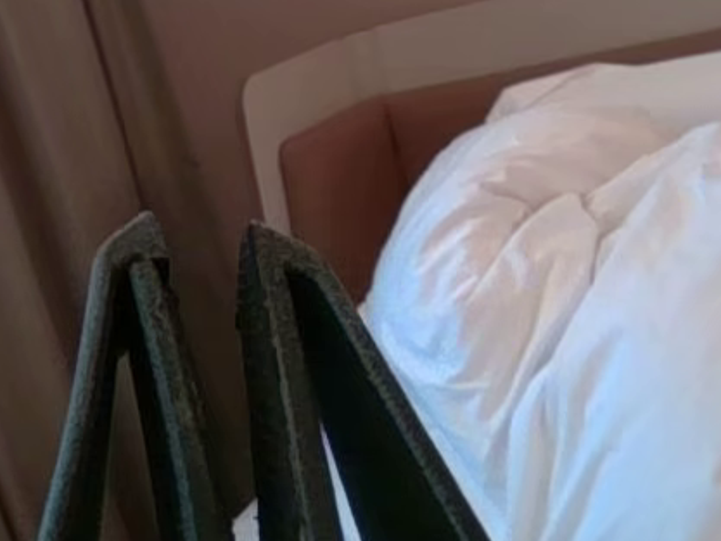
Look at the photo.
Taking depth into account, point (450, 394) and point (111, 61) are 1.3 metres apart.
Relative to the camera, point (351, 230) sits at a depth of 1.8 metres.
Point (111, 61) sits 2.1 metres from the camera.
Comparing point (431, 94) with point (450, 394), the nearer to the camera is point (450, 394).
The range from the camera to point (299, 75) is 1.8 metres.
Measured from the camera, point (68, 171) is 2.0 metres away.
